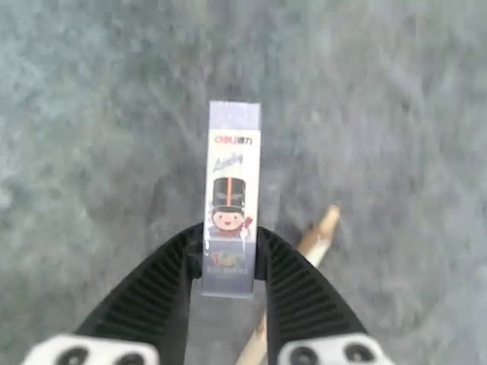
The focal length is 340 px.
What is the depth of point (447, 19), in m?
0.158
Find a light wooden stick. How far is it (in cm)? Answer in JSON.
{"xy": [320, 227], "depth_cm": 16.5}
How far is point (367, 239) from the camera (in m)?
0.173
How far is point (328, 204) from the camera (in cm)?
16.9
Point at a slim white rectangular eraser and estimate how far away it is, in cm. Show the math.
Location: (234, 160)
Edge pixels: (226, 296), (233, 102)
Span in the image = √((233 - 226)² + (296 - 102)²) = 194 px
True span ≈ 6.8 cm
Distance from the camera = focal length · true span / span in the image = 340 · 6.8 / 194 = 11.9 cm
